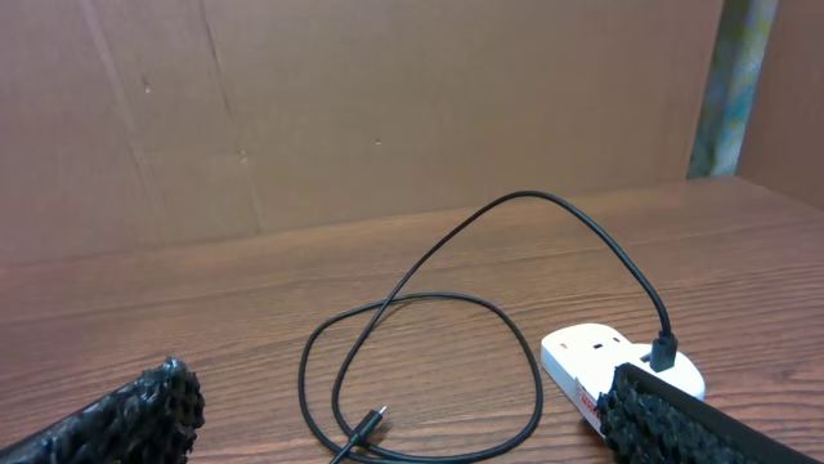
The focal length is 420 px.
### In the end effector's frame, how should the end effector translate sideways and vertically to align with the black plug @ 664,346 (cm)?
14.5 centimeters to the right / 8.7 centimeters down

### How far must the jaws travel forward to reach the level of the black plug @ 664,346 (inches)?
4.6 inches

